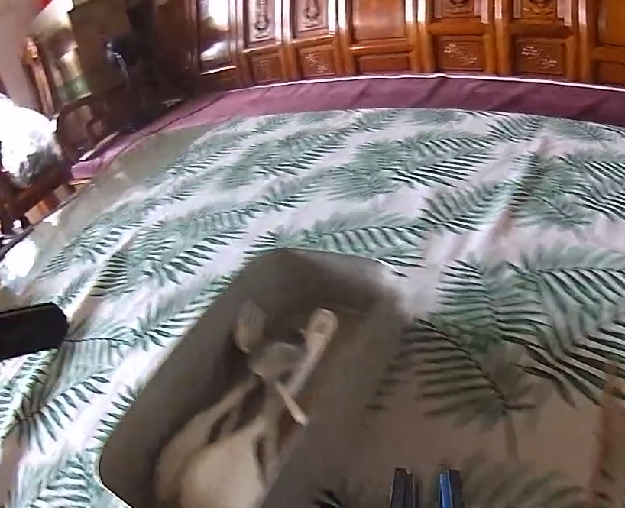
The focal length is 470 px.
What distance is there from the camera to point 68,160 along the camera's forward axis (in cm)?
170.4

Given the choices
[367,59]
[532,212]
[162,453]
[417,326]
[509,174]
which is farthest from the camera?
[367,59]

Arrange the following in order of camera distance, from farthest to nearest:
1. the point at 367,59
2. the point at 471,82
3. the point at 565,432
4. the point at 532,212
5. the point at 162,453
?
the point at 367,59
the point at 471,82
the point at 532,212
the point at 162,453
the point at 565,432

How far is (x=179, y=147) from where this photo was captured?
0.873m

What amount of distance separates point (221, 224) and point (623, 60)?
3.435ft

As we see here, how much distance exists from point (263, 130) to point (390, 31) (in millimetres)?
753

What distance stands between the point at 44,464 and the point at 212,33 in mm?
1751

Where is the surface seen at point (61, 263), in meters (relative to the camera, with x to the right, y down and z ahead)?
(-0.380, -0.009, 0.641)

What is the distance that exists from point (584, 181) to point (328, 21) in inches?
47.92

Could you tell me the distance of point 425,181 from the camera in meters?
0.492

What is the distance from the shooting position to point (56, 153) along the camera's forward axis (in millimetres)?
1718

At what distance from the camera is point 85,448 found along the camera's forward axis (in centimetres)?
33.0

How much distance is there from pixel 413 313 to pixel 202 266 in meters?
0.241

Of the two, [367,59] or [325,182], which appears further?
[367,59]

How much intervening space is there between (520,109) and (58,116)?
1.585 m

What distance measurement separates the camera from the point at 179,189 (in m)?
0.684

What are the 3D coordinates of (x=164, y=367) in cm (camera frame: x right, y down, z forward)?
(-9.9, 6.8, 29.2)

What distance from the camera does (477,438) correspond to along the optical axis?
9.42 inches

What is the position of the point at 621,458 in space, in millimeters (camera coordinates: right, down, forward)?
(166, 106, 197)

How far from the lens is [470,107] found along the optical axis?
3.154 ft

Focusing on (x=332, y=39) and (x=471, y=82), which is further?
(x=332, y=39)

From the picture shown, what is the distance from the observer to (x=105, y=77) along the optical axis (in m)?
1.762

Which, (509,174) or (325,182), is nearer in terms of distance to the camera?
(509,174)
